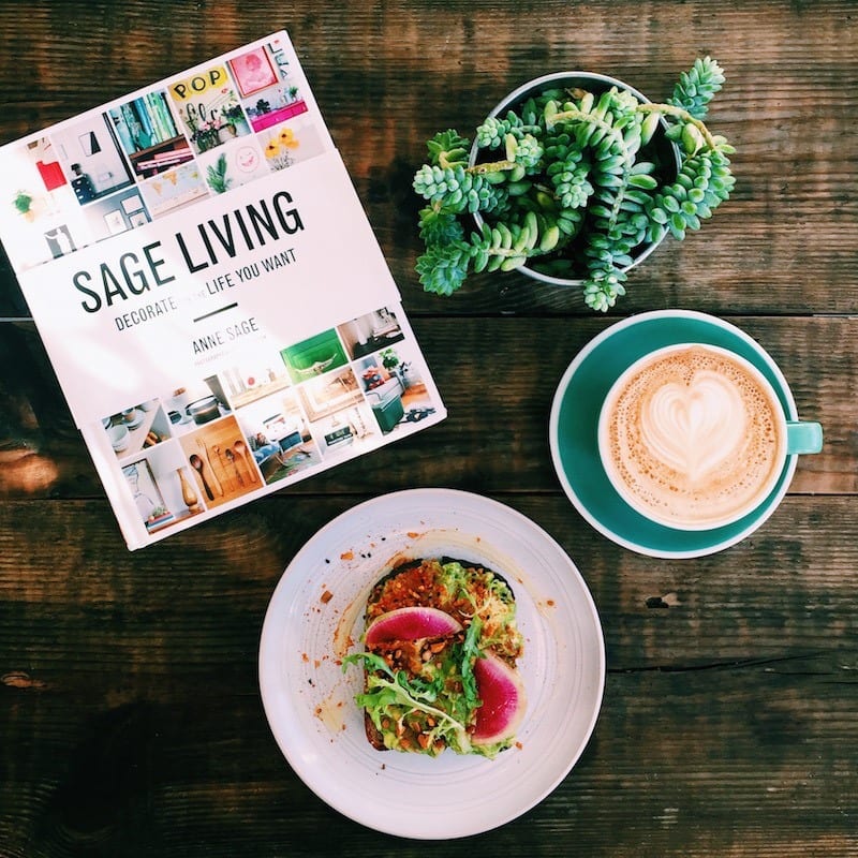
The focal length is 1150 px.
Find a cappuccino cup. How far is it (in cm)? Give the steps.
Pixel: (696, 437)
Endpoints: (597, 428), (820, 447)
Size in pixels = sqrt((820 - 597)^2 + (447 - 428)^2) = 224 px
Real size ≈ 13.4 cm
Depth = focal length * real size / size in pixels = 1150 * 13.4 / 224 = 68.8 cm
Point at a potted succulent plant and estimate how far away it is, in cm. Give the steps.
Pixel: (573, 181)
Endpoints: (420, 233), (721, 136)
Size in pixels = sqrt((721 - 420)^2 + (233 - 136)^2) = 316 px
Real size ≈ 18.1 cm
Depth = focal length * real size / size in pixels = 1150 * 18.1 / 316 = 65.9 cm
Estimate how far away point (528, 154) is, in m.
0.638
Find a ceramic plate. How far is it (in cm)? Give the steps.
Pixel: (337, 627)
Endpoints: (269, 605), (591, 730)
Size in pixels = sqrt((591 - 269)^2 + (730 - 605)^2) = 345 px
Real size ≈ 22.0 cm
Depth = focal length * real size / size in pixels = 1150 * 22.0 / 345 = 73.3 cm
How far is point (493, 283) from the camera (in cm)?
74.8
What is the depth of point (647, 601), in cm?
76.1
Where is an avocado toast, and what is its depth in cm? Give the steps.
Pixel: (442, 661)
Endpoints: (438, 560), (444, 749)
Size in pixels = sqrt((444 - 438)^2 + (749 - 560)^2) = 189 px
Real size ≈ 11.8 cm
Depth = focal length * real size / size in pixels = 1150 * 11.8 / 189 = 71.8 cm
